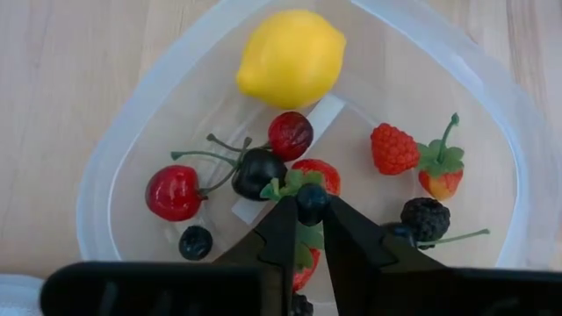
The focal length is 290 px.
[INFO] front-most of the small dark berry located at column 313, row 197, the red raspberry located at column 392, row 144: small dark berry
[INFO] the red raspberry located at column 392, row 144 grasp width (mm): 22
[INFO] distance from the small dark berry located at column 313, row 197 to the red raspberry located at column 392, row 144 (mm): 66
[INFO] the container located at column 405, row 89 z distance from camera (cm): 18.1
